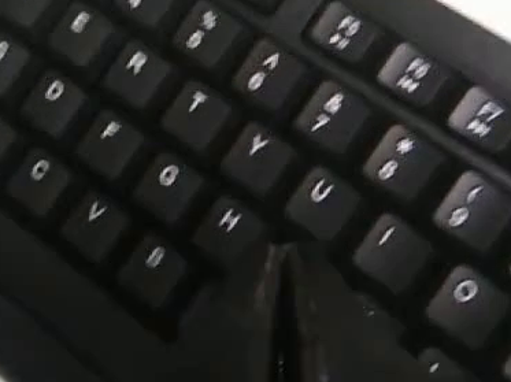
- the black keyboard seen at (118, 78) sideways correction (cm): 4.0 to the left
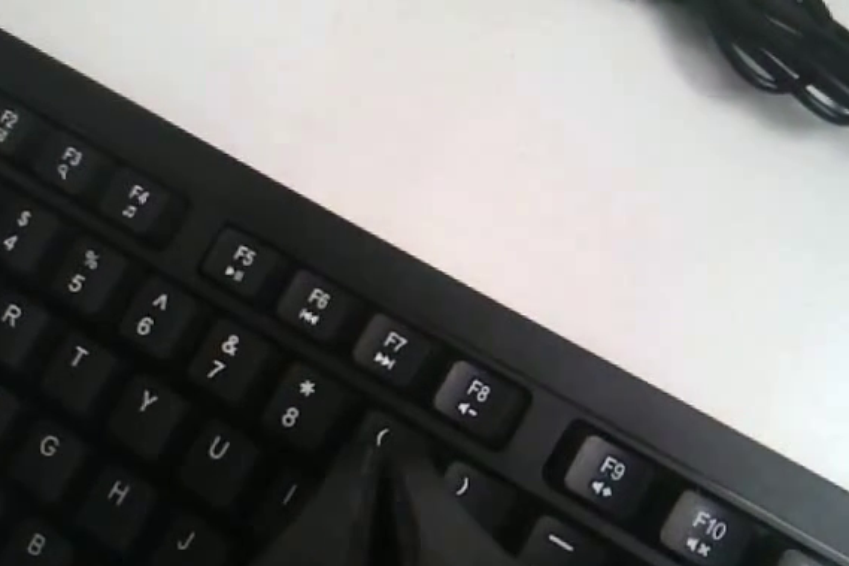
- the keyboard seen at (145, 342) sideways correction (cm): 5.0 to the left
